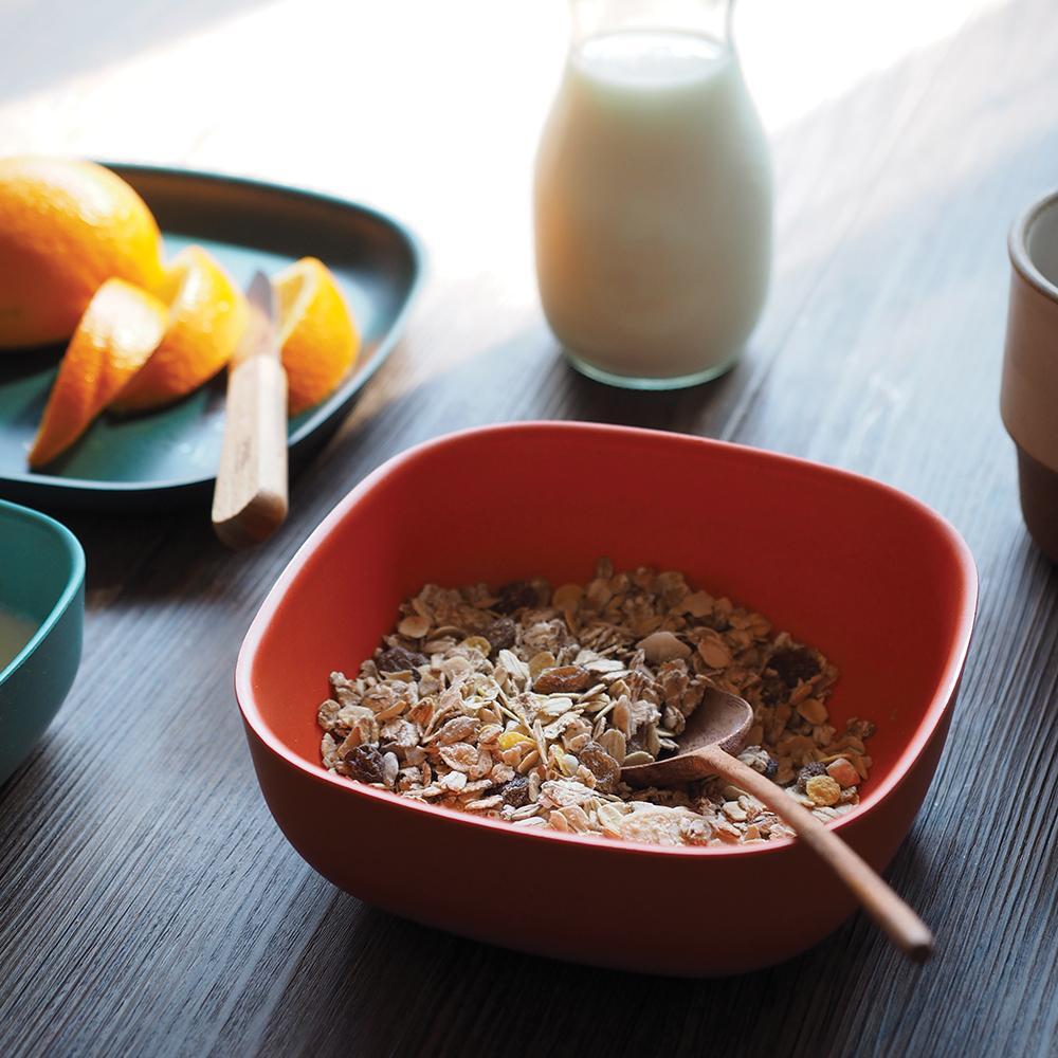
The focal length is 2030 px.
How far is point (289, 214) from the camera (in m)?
0.72
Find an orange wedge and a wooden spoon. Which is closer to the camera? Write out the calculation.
Orange wedge: at (99, 362), depth ≈ 60.5 cm
Wooden spoon: at (718, 760), depth ≈ 45.8 cm
Comparison: 45.8 < 60.5
Answer: wooden spoon
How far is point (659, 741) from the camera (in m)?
0.48
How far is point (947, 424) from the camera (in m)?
0.61
